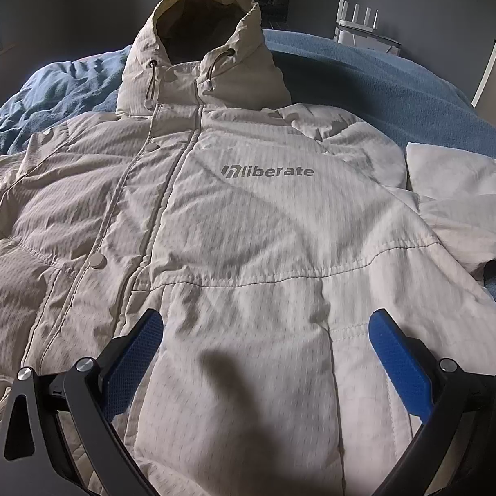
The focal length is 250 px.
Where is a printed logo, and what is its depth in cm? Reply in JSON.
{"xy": [234, 171], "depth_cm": 22.4}
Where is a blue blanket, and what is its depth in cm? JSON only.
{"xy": [393, 93], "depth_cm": 32.7}
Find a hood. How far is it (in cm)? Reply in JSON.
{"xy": [200, 49], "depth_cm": 34.7}
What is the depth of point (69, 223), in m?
0.192
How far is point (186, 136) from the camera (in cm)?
26.9
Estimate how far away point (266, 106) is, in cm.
29.3
